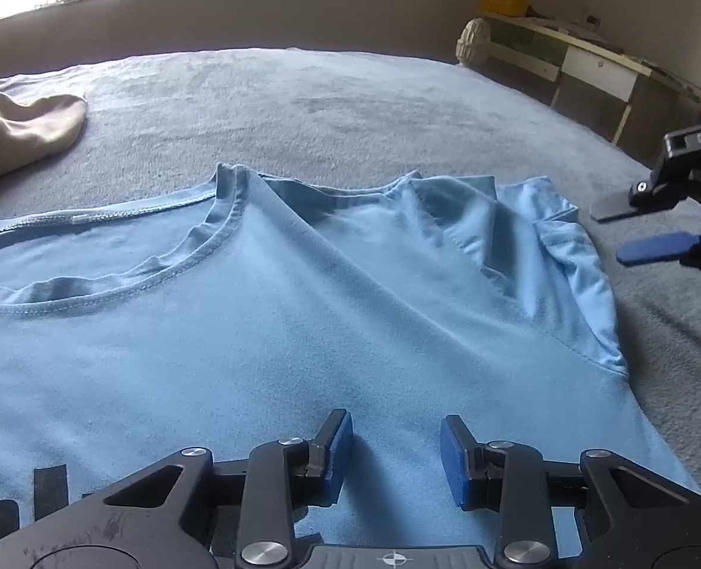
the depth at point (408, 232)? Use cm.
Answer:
Around 27 centimeters.
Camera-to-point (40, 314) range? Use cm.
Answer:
Around 18 centimeters.
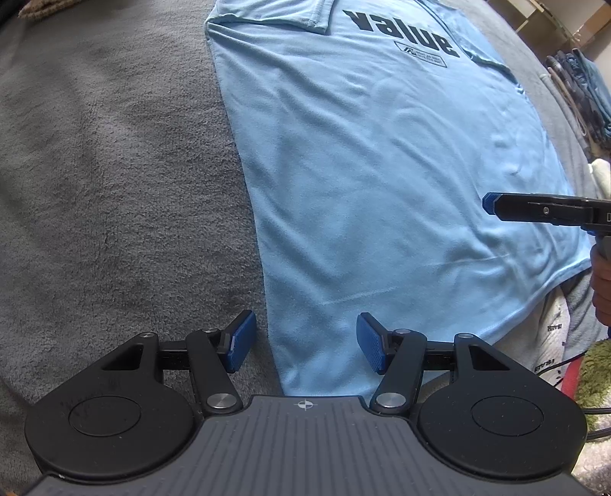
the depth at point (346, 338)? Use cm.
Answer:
Around 17 centimeters.
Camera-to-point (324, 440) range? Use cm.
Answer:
Around 5 centimeters.
